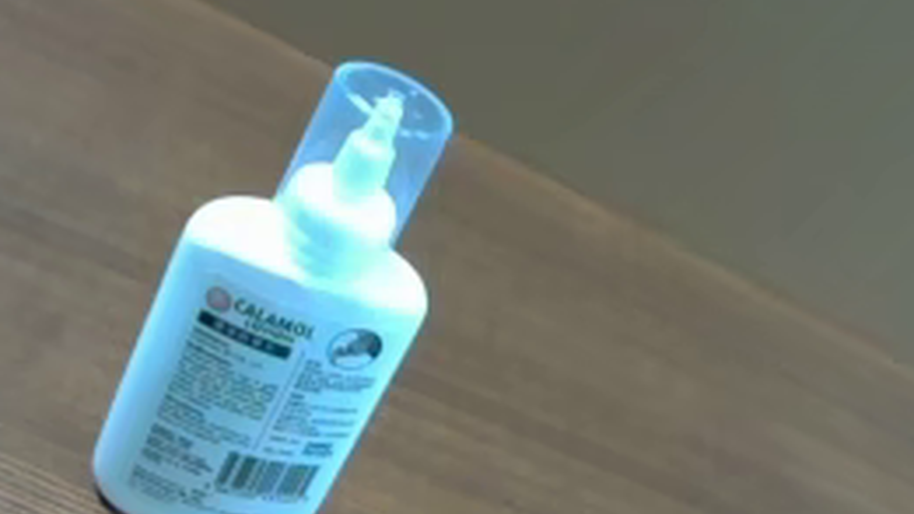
1. How far does the camera sit from the label at (271,389)? Roughly is fine. Spell it out.
twenty-eight centimetres
2. the label at (271,389) how wide
Roughly is fine. Spell it out.
five centimetres
